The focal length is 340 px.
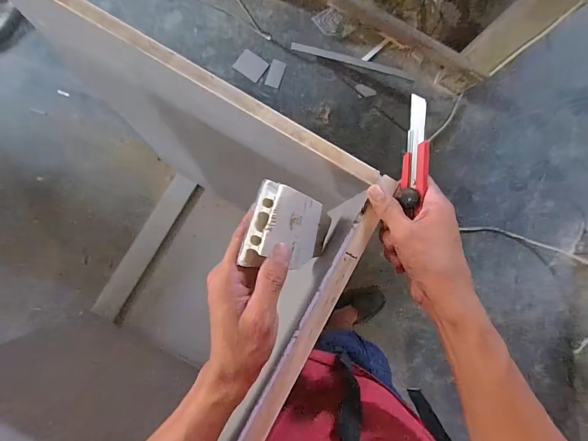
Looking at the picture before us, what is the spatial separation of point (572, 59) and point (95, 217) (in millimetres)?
2092

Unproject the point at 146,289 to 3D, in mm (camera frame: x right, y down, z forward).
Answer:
(-547, 258, 1259)

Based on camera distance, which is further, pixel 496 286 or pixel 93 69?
pixel 496 286

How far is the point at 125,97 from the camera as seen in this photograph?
1.302m

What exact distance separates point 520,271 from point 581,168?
0.556m

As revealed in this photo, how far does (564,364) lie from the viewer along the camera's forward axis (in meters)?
1.408

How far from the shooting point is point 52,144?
1.261m

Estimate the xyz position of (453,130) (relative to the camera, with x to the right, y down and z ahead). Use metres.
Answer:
(0.685, -0.384, 1.455)

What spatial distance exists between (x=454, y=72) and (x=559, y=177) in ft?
2.219

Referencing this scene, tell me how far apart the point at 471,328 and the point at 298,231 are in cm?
17.0

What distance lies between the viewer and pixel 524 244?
138.7cm

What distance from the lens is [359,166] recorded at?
35.7cm

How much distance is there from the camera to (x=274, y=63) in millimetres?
1354

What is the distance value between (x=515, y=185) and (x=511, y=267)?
1.100ft

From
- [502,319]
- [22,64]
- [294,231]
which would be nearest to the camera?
[294,231]

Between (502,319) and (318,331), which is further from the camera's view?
(502,319)

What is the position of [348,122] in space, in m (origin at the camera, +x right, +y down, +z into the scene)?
(0.230, -0.416, 1.436)

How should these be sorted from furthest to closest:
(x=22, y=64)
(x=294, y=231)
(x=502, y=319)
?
(x=502, y=319), (x=22, y=64), (x=294, y=231)

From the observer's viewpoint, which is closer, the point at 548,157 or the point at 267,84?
the point at 267,84

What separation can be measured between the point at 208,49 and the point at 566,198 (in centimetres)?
166.0

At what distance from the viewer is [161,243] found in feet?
4.183

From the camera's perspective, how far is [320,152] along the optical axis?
355mm

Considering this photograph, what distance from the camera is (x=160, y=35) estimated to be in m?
1.310
